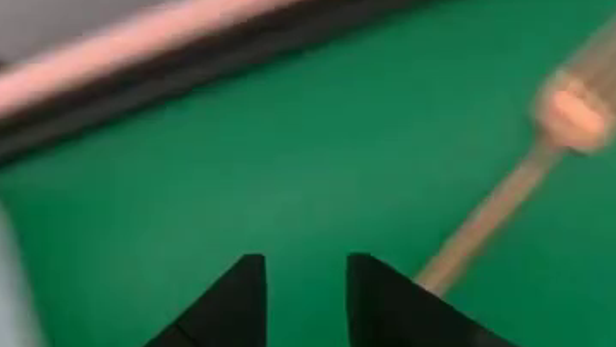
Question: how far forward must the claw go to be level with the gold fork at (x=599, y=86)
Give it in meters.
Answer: 0.11 m

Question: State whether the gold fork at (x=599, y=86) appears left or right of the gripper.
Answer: Right

